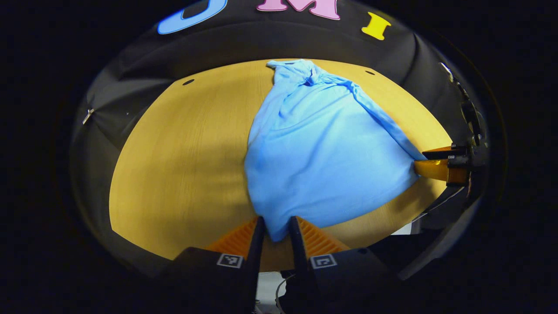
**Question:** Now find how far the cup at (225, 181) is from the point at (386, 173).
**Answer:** I can't spot any cup.

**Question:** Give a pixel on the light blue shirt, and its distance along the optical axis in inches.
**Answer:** (322, 152), 7.2 in

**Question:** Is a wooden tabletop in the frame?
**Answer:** Yes

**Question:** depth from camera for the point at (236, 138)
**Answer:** 8.2 in

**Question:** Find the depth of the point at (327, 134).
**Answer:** 7.9 in

